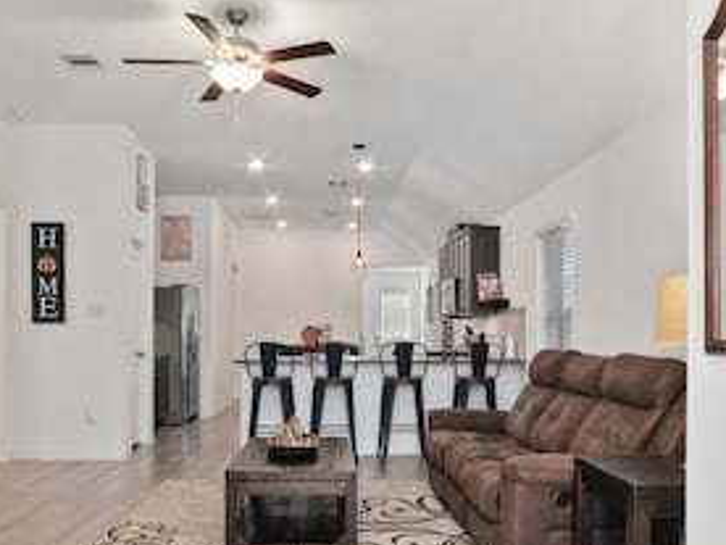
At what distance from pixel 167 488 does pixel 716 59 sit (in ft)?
15.1

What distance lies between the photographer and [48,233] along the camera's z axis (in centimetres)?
679

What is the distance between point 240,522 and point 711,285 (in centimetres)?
258

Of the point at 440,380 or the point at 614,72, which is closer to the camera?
the point at 614,72

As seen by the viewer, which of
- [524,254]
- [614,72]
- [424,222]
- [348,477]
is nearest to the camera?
[348,477]

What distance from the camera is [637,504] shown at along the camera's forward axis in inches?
98.1

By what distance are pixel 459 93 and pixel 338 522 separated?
3.37m

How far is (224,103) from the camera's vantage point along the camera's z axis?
6471mm

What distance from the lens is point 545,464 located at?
3.21m

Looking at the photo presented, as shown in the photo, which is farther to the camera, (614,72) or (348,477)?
(614,72)

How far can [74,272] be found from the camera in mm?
6791

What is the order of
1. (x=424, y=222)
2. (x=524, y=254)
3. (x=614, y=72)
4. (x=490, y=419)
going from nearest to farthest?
1. (x=614, y=72)
2. (x=490, y=419)
3. (x=524, y=254)
4. (x=424, y=222)

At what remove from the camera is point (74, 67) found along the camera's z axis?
5.61 meters

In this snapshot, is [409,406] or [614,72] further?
[409,406]

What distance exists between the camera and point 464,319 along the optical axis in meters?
9.70

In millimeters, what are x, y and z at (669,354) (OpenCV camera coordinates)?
(1753, 484, 4416)

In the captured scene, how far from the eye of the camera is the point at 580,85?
484cm

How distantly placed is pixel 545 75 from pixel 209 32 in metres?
2.13

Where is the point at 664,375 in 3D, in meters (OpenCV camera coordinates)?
(1.36, 0.48, 3.48)

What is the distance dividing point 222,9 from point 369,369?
3456mm

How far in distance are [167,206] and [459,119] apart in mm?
4820

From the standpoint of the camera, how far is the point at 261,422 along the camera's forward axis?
268 inches

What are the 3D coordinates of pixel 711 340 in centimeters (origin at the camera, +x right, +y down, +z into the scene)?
(86, 18, 190)
